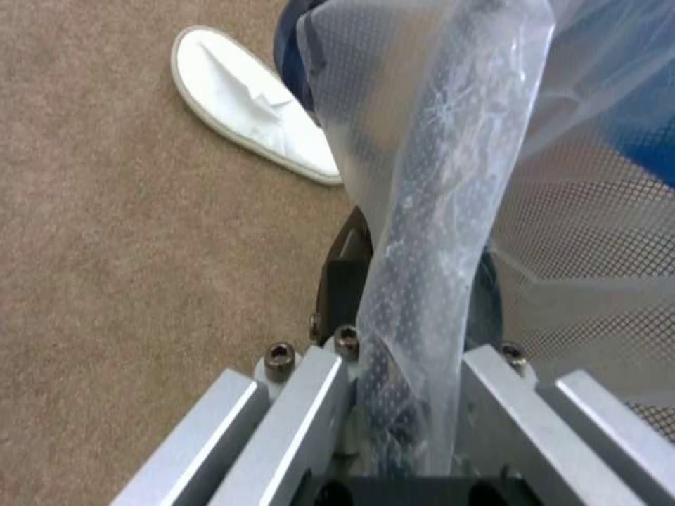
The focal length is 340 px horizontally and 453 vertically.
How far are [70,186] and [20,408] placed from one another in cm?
17.8

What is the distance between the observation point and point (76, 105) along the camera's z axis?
15.99 inches

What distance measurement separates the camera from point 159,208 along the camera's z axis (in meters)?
0.408

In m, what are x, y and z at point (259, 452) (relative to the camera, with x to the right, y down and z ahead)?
(-0.015, 0.028, 0.065)

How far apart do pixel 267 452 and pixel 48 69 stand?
20.18 inches

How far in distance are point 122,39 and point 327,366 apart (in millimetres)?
517

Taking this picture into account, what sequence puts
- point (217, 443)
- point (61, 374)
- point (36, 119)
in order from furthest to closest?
point (36, 119)
point (61, 374)
point (217, 443)

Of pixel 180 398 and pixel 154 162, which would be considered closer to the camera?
pixel 180 398

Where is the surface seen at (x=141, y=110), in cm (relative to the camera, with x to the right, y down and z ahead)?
(-24.8, -13.9, 43.3)

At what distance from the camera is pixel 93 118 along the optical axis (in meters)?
0.409

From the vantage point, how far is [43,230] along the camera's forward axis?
35.9 cm

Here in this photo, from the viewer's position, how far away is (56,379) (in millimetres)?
326

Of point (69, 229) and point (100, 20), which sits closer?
point (69, 229)

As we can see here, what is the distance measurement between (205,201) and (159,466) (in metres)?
0.397

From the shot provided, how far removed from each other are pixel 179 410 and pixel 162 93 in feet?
1.000

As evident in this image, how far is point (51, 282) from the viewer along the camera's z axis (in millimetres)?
348

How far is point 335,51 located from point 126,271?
0.360 metres

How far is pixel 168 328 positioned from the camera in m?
0.369

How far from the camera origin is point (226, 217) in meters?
0.429

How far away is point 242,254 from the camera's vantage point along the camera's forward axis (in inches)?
16.44

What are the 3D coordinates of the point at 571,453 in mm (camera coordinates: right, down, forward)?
(43, 27, 61)

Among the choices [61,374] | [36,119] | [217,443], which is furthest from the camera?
[36,119]
